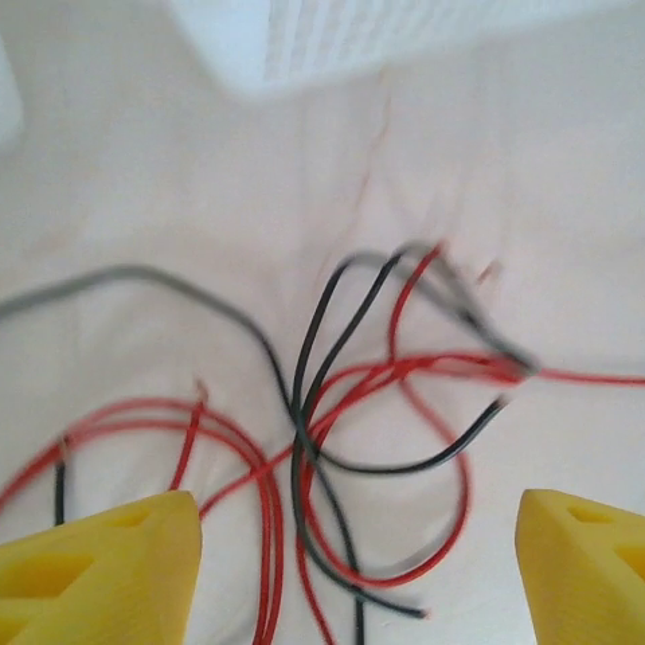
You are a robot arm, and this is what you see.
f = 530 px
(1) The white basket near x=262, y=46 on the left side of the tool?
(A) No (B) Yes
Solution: B
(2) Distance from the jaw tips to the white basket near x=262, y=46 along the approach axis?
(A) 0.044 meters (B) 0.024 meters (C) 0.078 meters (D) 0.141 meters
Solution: D
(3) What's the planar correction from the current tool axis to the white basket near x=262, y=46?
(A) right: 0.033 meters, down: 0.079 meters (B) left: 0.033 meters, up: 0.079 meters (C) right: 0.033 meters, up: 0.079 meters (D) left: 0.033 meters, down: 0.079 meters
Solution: B
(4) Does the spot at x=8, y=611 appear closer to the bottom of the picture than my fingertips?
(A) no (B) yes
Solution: B
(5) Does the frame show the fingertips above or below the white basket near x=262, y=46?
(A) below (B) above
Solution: A
